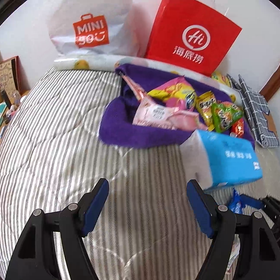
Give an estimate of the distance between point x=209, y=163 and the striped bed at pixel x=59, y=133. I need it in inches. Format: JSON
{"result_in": 9.0}
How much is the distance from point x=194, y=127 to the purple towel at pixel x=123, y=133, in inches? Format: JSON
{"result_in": 4.2}
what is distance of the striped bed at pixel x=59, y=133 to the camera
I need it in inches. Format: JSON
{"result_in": 7.5}
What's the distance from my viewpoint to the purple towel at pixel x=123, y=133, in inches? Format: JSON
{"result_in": 7.3}
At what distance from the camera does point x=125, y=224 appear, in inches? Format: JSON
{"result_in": 5.4}
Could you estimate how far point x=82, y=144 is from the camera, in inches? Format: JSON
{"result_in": 7.4}
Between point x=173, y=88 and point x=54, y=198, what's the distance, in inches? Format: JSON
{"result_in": 10.6}
